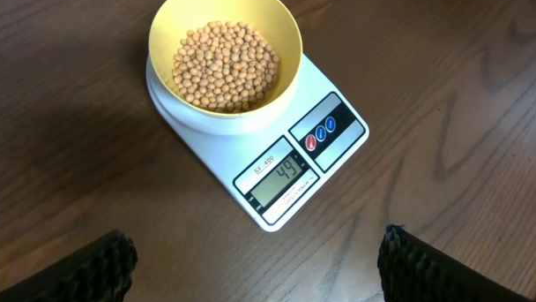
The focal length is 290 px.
What's the lateral misalignment of the pale-yellow bowl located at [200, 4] relative to the jaws? left by 5.0 cm
Is the white scale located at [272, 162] less than 10 cm from where the fingers end? Yes or no? no
How far forward of the tool tip is the pale-yellow bowl, along the tool axis? 20.5 cm
